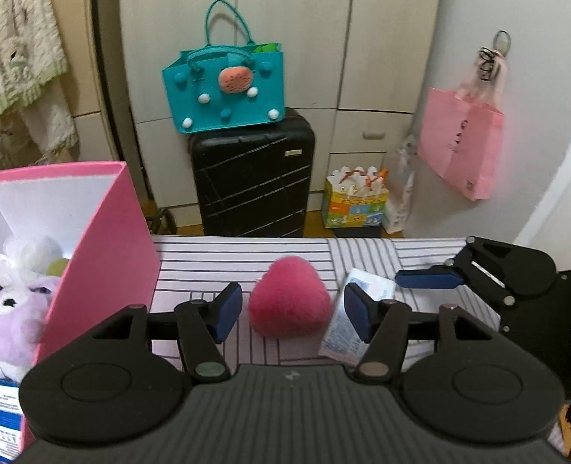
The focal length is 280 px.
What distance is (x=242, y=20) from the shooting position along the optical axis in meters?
0.601

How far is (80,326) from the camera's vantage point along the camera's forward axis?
0.351 ft

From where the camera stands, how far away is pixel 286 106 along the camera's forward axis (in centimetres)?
87.0

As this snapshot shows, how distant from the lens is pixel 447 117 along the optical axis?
69.6 cm

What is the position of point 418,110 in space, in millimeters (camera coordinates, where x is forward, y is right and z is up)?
(941, 525, 476)

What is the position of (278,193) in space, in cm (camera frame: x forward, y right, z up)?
(83.2, -2.0, 11.6)

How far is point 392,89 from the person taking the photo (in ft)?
2.884

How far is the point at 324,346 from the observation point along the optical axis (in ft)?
0.587

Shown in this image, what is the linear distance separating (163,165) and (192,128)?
31.3 centimetres

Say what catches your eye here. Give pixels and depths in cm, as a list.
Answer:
- pink pompom (290,296): 18.9 cm
- pink box (99,250): 13.2 cm

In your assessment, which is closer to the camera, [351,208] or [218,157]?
[218,157]

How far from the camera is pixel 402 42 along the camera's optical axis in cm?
74.0

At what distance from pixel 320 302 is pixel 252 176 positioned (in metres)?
0.619

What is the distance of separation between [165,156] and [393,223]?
95.9 centimetres

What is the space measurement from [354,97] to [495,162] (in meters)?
0.531

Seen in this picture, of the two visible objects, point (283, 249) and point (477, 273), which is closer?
point (477, 273)

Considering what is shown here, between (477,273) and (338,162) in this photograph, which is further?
(338,162)

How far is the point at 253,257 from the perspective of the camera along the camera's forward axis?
0.836ft
